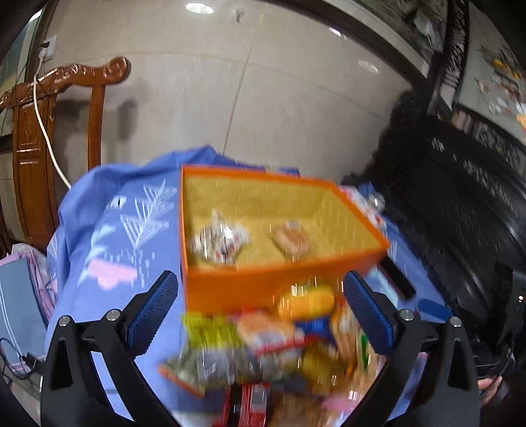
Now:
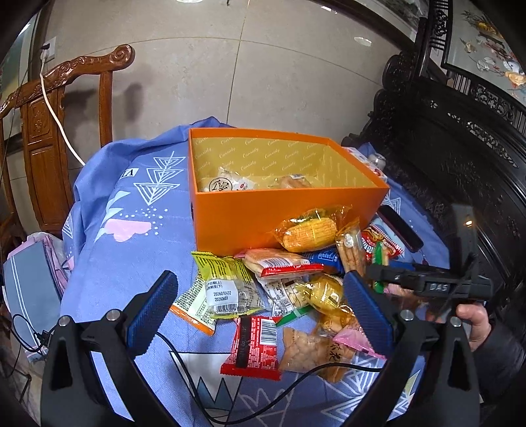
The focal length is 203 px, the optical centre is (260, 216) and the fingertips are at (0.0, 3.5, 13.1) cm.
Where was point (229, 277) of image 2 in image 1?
[220, 346]
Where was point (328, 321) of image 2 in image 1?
[316, 387]
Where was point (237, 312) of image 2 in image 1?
[228, 382]
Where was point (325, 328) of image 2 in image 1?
[313, 393]
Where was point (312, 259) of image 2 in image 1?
[305, 328]
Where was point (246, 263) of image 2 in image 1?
[237, 331]
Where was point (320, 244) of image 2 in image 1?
[316, 315]
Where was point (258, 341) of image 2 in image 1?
[248, 409]
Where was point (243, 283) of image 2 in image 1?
[234, 352]
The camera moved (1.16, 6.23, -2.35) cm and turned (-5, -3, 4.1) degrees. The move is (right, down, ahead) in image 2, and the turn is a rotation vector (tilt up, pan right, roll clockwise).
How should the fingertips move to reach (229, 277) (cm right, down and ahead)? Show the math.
Same point in image 1: (220, 346)
Lens distortion: too large to triangulate
Depth by eye ~ 23.0 cm
Right of the camera ~ -3.6 cm
Down from the camera ~ 7.2 cm
From the fingertips = (right, down, depth) - fingertips = (-3.6, 7.2, 23.0) - (0.0, 3.5, 13.1) = (-3.6, 3.7, 9.9) cm
Would the fingertips close on that exact spot? no
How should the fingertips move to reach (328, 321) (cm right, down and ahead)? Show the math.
Same point in image 1: (316, 387)
Lens distortion: too large to triangulate
Depth by eye ~ 21.9 cm
Right of the camera ~ 8.5 cm
Down from the camera ~ 13.1 cm
From the fingertips = (right, down, depth) - fingertips = (8.5, 13.1, 21.9) - (0.0, 3.5, 13.1) = (8.5, 9.6, 8.8) cm
Would the fingertips close on that exact spot? no
